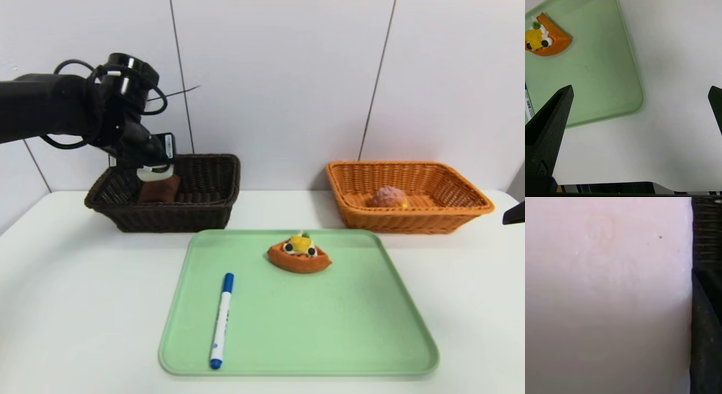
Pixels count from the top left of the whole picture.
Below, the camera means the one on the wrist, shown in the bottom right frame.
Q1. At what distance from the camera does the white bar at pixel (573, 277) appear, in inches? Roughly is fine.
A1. 4 inches

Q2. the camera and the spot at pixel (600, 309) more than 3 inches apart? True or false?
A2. true

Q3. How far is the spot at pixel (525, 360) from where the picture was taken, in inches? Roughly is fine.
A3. 4 inches

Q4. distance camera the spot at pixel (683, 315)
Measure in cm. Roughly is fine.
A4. 12 centimetres

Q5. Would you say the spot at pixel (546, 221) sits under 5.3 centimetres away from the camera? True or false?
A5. false

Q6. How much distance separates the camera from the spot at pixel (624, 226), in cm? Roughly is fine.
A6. 11 centimetres

